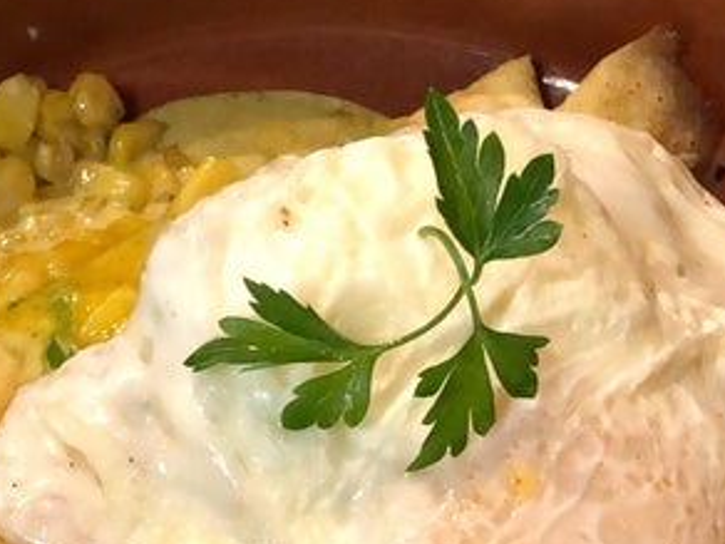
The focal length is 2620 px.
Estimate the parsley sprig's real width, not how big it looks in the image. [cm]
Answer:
3.9 centimetres.
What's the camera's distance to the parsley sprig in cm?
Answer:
28.3 centimetres.
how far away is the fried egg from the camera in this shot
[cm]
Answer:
28.3 centimetres.
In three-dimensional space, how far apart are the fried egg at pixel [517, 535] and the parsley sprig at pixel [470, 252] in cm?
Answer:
3.1 centimetres.
